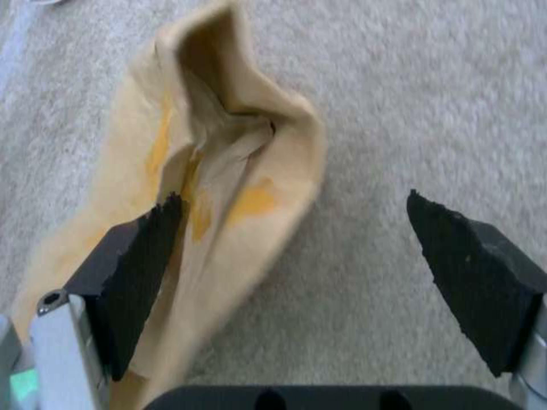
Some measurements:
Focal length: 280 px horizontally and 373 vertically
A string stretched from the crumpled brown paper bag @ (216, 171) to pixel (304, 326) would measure 3.3 inches.
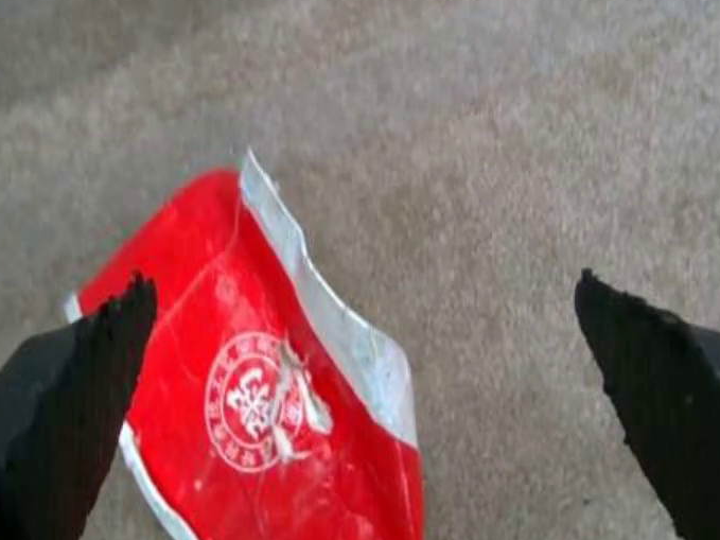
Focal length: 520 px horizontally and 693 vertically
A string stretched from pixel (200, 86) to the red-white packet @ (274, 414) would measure 6.9 inches.
